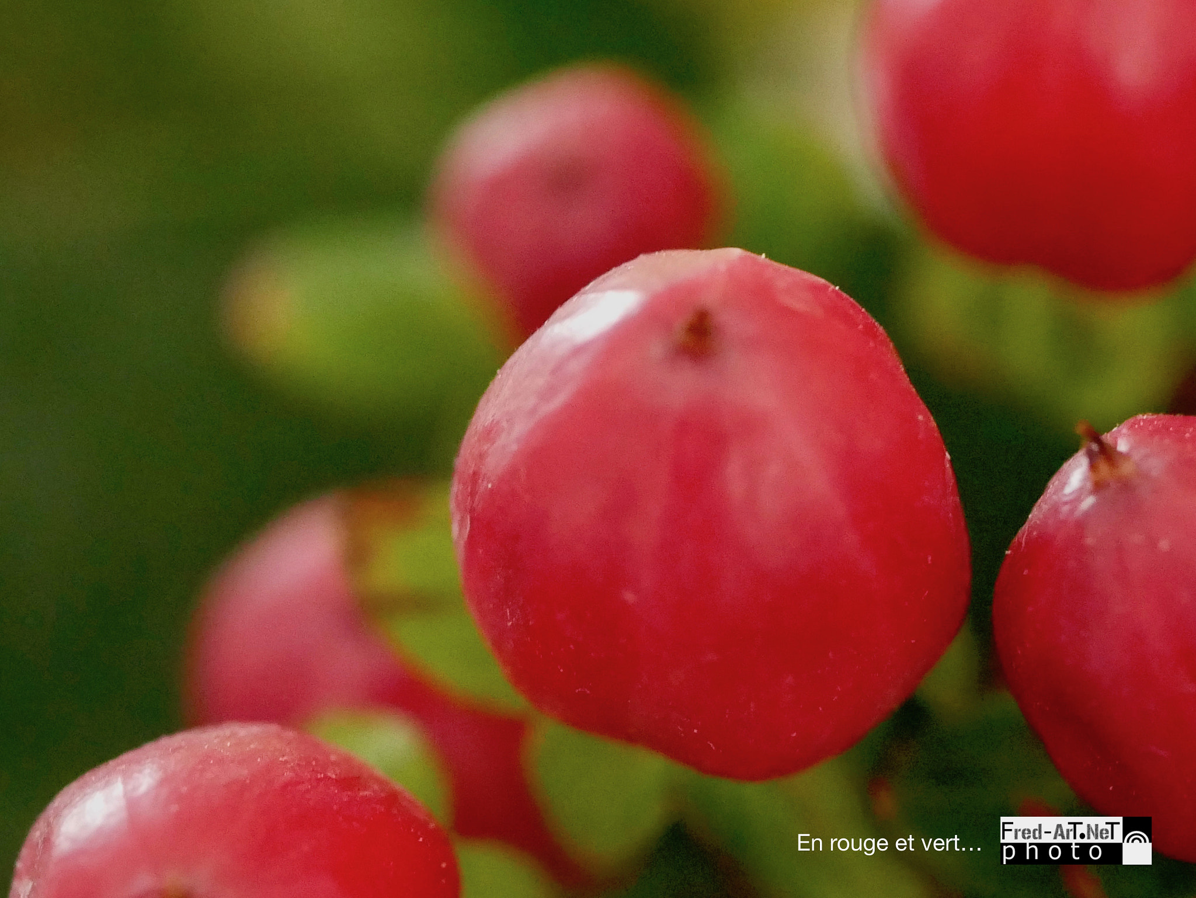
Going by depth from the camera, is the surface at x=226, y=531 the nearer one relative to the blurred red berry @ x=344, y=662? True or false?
false
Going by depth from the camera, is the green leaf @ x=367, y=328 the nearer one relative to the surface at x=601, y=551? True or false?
false
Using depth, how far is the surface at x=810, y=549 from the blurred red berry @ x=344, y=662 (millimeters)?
about 17 mm
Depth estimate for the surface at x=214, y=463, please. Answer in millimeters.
about 68 mm
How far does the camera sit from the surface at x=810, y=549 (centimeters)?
about 2.8 cm
